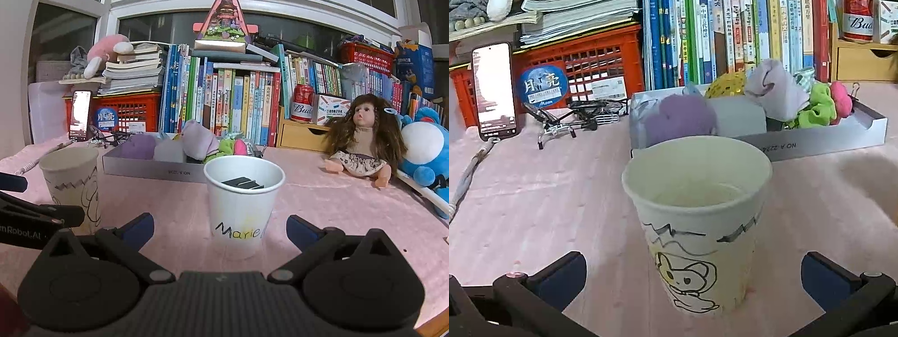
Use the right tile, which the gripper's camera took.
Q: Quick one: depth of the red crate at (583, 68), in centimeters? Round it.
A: 54
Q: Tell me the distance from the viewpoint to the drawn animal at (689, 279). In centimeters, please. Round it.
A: 17
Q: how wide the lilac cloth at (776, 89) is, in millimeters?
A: 72
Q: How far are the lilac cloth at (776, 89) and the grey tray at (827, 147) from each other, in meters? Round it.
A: 0.09
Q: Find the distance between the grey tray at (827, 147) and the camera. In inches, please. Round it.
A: 14
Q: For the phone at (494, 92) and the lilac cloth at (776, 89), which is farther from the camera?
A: phone
